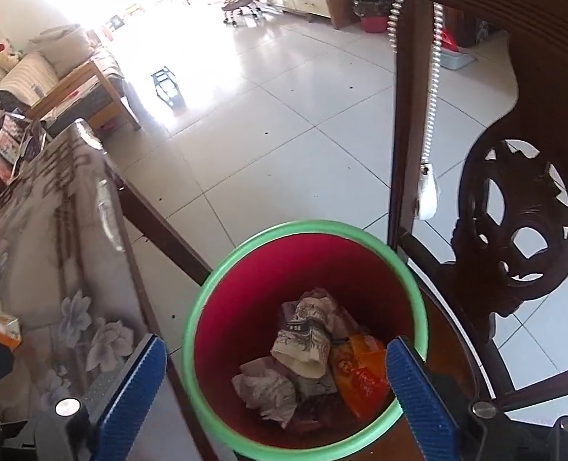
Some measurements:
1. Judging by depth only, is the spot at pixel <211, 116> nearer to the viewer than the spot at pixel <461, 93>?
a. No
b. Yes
a
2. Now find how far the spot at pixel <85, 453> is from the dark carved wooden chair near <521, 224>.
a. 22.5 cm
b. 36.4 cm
b
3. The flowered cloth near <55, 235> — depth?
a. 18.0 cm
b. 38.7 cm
b
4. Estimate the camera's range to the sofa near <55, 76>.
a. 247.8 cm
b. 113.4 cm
a
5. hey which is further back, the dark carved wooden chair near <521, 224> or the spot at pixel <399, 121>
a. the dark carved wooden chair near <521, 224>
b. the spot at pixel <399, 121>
b
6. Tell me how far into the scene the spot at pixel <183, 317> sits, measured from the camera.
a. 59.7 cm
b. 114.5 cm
b
